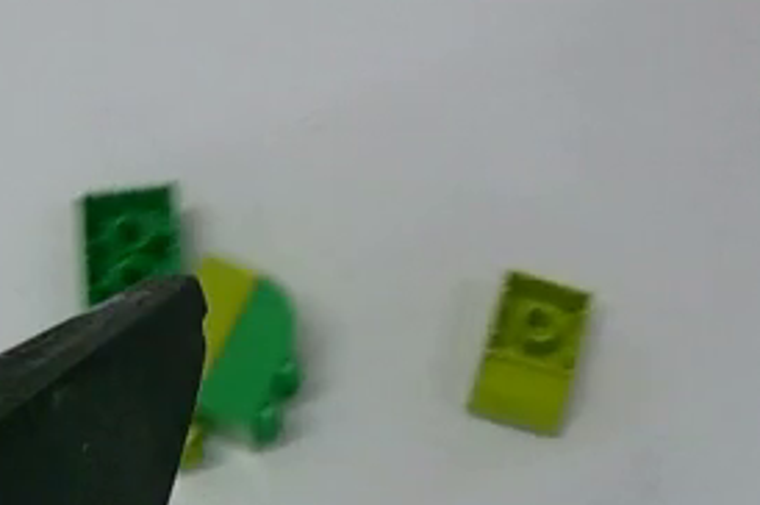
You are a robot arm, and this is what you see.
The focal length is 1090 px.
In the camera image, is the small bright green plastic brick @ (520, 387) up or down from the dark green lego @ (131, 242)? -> down
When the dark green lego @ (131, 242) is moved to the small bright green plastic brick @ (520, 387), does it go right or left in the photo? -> right
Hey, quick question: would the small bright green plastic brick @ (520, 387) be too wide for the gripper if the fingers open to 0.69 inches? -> yes
